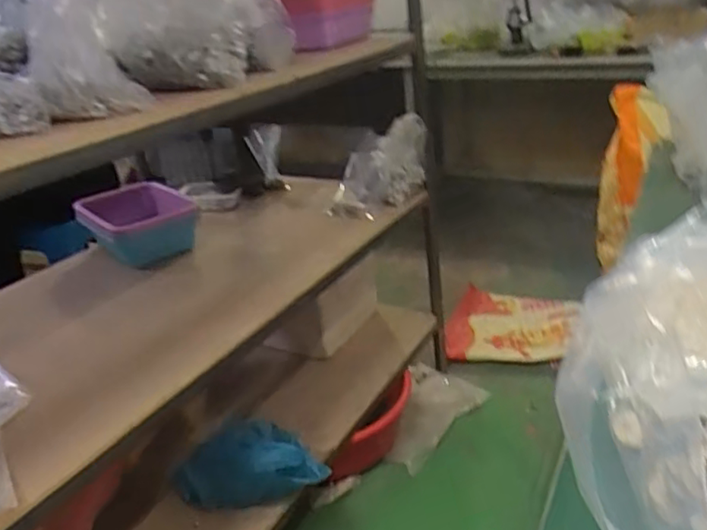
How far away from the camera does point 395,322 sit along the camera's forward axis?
5.530ft

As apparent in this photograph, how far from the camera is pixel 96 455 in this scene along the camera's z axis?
2.461 feet

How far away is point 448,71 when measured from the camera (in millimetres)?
2187

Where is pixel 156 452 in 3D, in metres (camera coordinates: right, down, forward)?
(-0.433, 0.414, 1.363)

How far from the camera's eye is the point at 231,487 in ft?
3.709

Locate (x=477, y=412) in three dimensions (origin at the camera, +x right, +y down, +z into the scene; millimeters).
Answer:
(337, 401, 1630)

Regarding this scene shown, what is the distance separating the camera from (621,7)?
2.193m

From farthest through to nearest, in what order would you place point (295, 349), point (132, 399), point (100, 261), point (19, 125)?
point (295, 349) > point (100, 261) > point (132, 399) > point (19, 125)

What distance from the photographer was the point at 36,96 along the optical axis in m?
0.796

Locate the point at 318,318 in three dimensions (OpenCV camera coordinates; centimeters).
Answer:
(-8.5, 13.3, 150.7)

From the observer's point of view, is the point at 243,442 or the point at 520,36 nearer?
the point at 243,442

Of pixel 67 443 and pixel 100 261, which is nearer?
pixel 67 443

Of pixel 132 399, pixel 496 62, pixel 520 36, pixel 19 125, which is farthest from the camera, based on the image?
pixel 520 36

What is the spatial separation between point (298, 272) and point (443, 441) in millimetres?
704

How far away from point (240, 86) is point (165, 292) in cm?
42.2

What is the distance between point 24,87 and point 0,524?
0.520m

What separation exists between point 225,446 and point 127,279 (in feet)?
1.262

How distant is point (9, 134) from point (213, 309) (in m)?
0.439

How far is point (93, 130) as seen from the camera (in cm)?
74.1

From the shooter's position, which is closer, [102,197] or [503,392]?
[102,197]

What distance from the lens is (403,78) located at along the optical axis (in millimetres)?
2155

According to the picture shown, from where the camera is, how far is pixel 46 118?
2.579ft

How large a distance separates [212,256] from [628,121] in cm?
98.0
